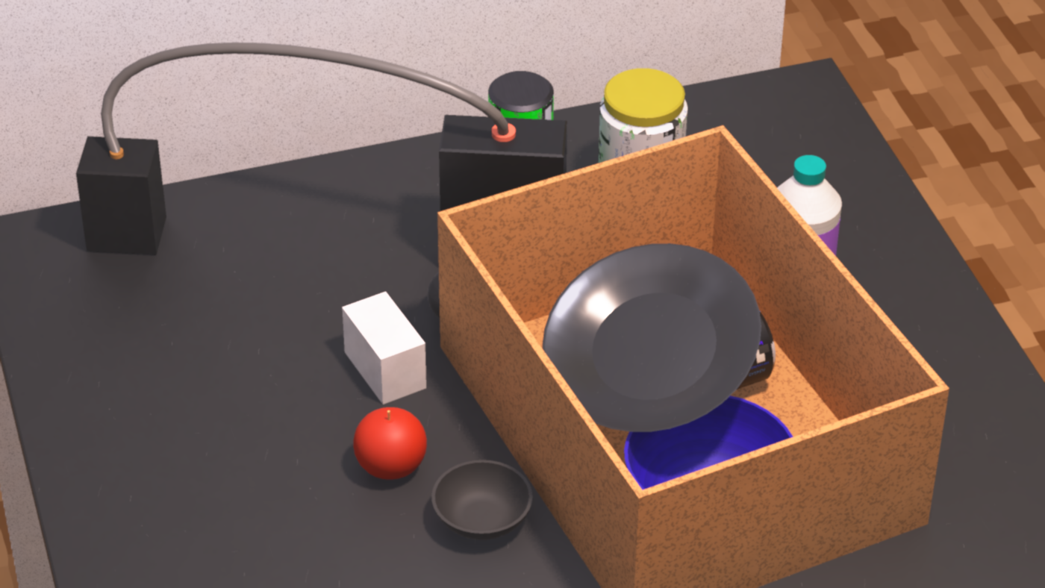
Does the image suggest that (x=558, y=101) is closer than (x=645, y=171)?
No

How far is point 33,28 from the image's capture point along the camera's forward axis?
2.763 metres

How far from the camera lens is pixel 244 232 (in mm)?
2688

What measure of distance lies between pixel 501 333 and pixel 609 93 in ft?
1.151

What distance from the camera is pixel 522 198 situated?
2479mm

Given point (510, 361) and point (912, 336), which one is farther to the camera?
point (912, 336)

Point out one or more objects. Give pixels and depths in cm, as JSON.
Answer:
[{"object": "block", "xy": [384, 348], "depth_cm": 247.8}]

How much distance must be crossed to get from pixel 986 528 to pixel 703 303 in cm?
32.7

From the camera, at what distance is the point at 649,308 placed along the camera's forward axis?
8.070ft

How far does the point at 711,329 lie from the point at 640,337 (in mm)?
66

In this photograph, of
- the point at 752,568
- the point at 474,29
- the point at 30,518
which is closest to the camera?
the point at 752,568

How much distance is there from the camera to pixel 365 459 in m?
2.403

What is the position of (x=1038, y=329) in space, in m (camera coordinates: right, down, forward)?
(0.721, 0.050, 3.717)

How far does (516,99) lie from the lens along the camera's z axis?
2654 mm

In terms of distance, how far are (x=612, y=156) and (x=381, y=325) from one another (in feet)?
1.025

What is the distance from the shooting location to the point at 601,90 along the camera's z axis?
3053 millimetres

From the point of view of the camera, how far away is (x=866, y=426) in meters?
2.262

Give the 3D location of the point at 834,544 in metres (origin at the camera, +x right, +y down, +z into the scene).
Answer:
(0.276, 0.221, 2.351)
